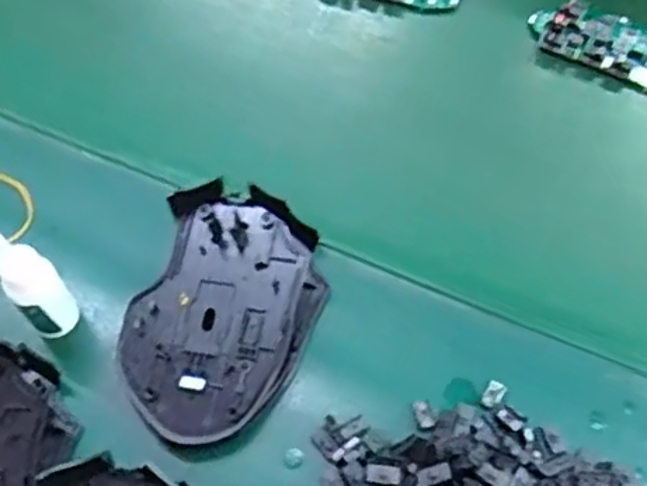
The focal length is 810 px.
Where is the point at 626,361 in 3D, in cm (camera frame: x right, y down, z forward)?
(14.3, 5.6, 38.0)

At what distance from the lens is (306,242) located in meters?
0.392

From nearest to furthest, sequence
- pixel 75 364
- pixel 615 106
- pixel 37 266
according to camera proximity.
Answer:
1. pixel 37 266
2. pixel 75 364
3. pixel 615 106

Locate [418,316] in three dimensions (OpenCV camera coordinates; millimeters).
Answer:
(47, 36, 393)

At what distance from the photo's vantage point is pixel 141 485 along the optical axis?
321 mm

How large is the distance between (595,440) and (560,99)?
0.210 meters

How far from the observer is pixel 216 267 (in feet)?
1.234

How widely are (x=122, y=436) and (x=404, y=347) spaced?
13.4 cm

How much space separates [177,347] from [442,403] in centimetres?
12.2

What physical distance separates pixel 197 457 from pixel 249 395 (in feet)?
0.126

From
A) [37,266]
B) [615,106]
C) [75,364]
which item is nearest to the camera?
[37,266]

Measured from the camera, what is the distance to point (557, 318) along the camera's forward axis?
0.399 m

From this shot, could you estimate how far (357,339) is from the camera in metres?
0.381

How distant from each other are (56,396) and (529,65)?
323 millimetres

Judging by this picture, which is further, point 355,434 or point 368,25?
point 368,25

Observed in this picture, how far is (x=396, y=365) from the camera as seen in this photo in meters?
0.374

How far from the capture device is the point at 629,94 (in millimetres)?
464

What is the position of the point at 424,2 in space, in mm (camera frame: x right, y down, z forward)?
(63, -149, 500)

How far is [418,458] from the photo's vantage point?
1.117 feet

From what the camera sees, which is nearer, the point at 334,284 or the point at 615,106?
the point at 334,284

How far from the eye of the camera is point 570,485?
33.7 centimetres

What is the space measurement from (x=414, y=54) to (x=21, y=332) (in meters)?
0.271

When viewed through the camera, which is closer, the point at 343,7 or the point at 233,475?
the point at 233,475
